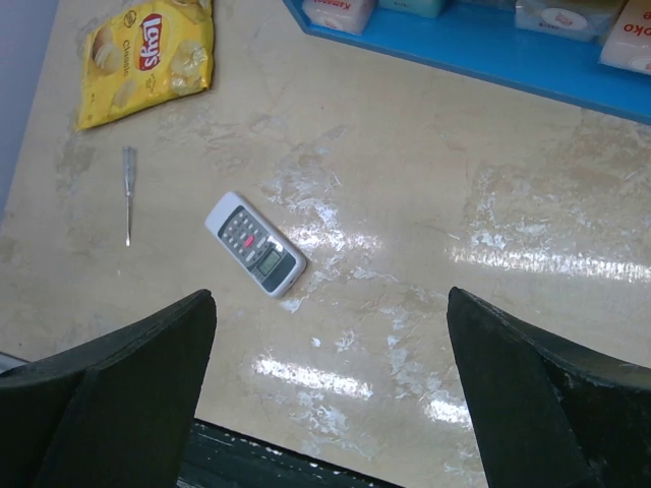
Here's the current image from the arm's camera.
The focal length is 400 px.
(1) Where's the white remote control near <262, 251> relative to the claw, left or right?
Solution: left
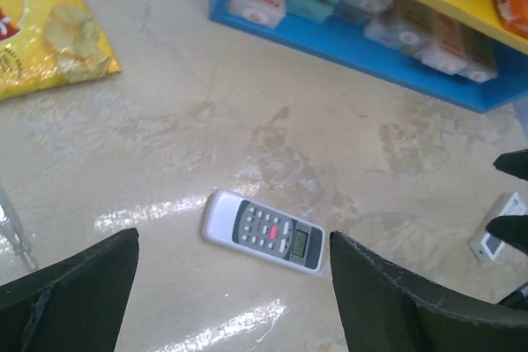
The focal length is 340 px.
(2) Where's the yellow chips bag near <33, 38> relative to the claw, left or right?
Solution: left
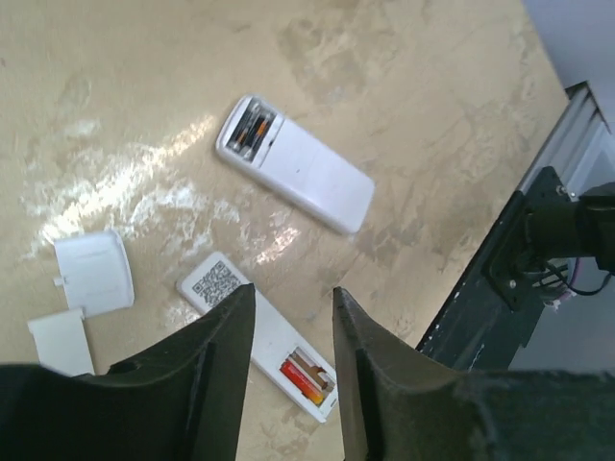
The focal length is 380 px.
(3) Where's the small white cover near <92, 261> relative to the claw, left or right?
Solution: left
